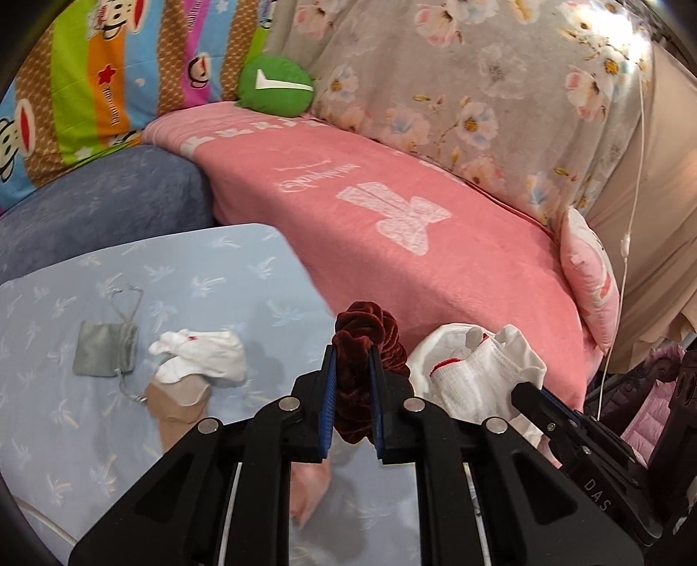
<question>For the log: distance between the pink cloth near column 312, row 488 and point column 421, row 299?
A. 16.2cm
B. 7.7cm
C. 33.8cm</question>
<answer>C</answer>
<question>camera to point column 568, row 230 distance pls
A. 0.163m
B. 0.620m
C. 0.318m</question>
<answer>B</answer>
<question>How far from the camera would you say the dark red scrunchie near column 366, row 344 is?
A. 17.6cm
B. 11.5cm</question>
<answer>B</answer>
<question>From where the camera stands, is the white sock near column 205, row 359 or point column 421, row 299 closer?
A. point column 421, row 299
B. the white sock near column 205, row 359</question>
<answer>B</answer>
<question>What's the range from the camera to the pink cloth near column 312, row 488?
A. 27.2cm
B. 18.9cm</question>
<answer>B</answer>
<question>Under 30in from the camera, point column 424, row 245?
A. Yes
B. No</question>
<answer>A</answer>
